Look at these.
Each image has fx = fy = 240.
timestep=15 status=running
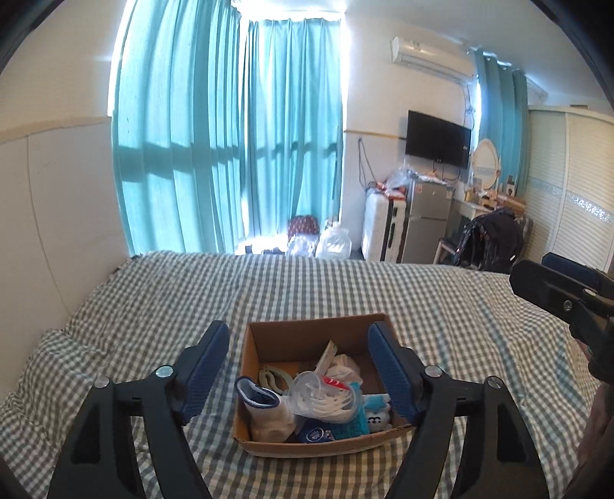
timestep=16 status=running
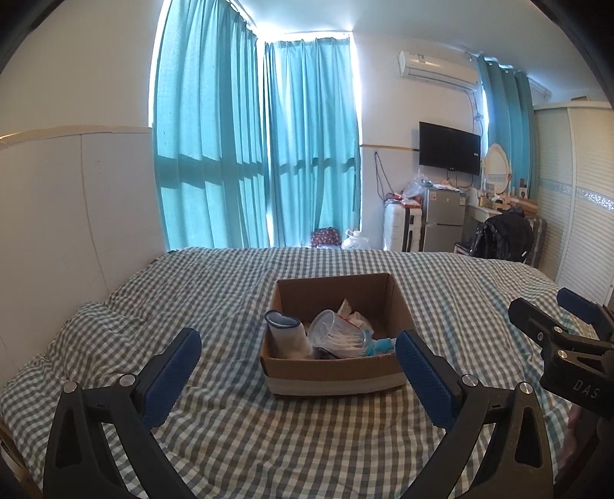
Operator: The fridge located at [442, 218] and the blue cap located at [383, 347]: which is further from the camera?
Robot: The fridge.
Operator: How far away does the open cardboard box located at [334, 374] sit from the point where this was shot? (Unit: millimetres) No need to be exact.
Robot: Estimated at 281 millimetres.
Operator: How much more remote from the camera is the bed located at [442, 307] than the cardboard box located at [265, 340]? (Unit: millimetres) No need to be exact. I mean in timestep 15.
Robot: The gap is 107 millimetres.
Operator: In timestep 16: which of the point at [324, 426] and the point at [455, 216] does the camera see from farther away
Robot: That's the point at [455, 216].
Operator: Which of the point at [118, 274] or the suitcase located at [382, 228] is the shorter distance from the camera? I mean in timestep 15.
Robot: Looks like the point at [118, 274].
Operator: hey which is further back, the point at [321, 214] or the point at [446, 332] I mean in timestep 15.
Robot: My answer is the point at [321, 214].
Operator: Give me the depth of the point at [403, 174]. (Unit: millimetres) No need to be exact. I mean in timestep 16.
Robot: Its depth is about 1999 millimetres.
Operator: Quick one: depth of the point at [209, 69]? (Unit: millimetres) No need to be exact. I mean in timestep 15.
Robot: It's about 1007 millimetres away.
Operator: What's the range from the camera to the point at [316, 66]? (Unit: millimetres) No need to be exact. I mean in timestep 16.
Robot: Close to 1772 millimetres.
